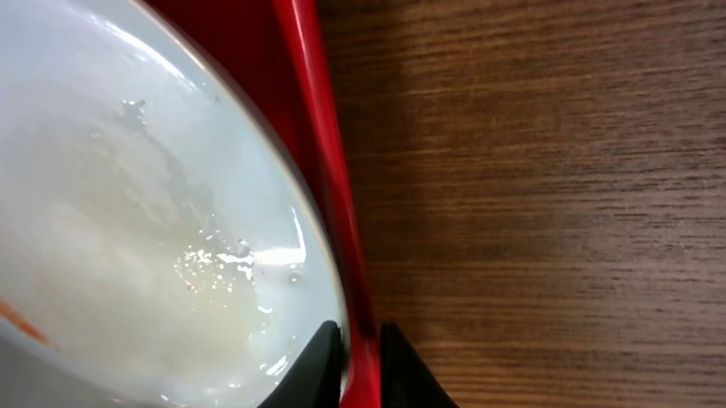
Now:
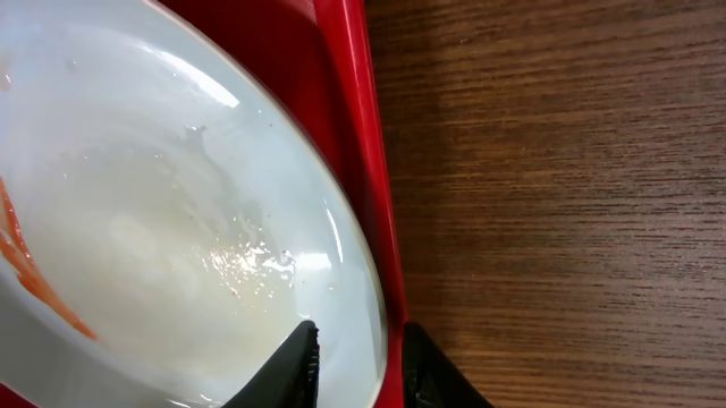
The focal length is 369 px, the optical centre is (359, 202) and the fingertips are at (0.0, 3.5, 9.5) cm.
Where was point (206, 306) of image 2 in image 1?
[161, 303]
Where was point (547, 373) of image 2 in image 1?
[524, 363]
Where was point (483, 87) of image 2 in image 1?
[449, 51]
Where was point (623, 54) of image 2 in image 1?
[600, 12]
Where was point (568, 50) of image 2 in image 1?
[541, 7]
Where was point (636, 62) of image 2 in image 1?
[614, 20]
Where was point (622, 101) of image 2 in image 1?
[599, 65]
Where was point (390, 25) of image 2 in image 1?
out of view
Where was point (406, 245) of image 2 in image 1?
[372, 231]
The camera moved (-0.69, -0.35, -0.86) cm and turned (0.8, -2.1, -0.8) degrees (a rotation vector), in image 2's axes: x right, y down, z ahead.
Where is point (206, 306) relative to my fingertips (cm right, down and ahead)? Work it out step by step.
In image 1: (161, 303)
Lens distortion: small
Without the rotation = (161, 303) rotated by (-0.8, 2.1, 0.8) degrees = (176, 304)
Parallax in x = 176 − 206 = -30 px
Pixels from centre = 176 − 359 = -183 px
Depth = (focal length × move right − pixels from centre × move ahead) ÷ parallax = (369 × (-0.69) − (-183) × (-0.86)) ÷ (-30) = (-254.61 − 157.38) ÷ (-30) = -411.99 ÷ (-30) = 13.7 cm
Right of the camera = (x − centre x) × depth ÷ focal length = (206 − 359) × 13.7 ÷ 369 = -5.7 cm
Down from the camera = (y − centre y) × depth ÷ focal length = (306 − 202) × 13.7 ÷ 369 = 3.9 cm
From the fingertips = (right, down, depth) − fingertips = (-5.7, 3.9, 13.7) − (0.0, 3.5, 9.5) = (-5.7, 0.4, 4.2) cm
Is that point where the fingertips would close? no
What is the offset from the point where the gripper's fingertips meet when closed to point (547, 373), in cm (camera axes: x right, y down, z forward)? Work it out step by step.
In image 1: (524, 363)
Lens distortion: small
Without the rotation = (524, 363) rotated by (-0.8, 2.1, 0.8) degrees = (539, 374)
Parallax in x = 539 − 547 = -8 px, too small to triangulate
Depth by eye ≈ 12.0 cm
Right of the camera = (x − centre x) × depth ÷ focal length = (547 − 359) × 12.0 ÷ 369 = 6.1 cm
Down from the camera = (y − centre y) × depth ÷ focal length = (373 − 202) × 12.0 ÷ 369 = 5.6 cm
From the fingertips = (right, down, depth) − fingertips = (6.1, 5.6, 12.0) − (0.0, 3.5, 9.5) = (6.1, 2.1, 2.5) cm
Is that point where the fingertips would close? no
